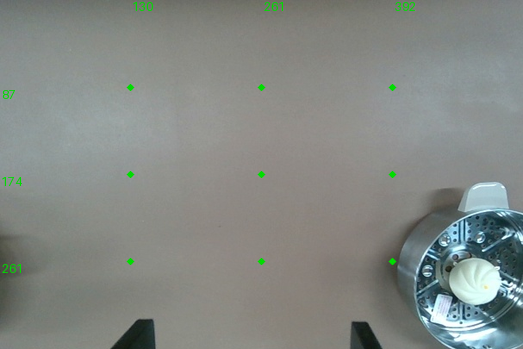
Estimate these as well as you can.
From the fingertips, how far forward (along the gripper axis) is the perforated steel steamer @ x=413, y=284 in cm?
Depth-wise, along the approach, the perforated steel steamer @ x=413, y=284 lies in front of the fingers by 34.8 cm.
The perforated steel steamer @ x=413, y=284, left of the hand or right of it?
In this image, the perforated steel steamer @ x=413, y=284 sits on the gripper's right.
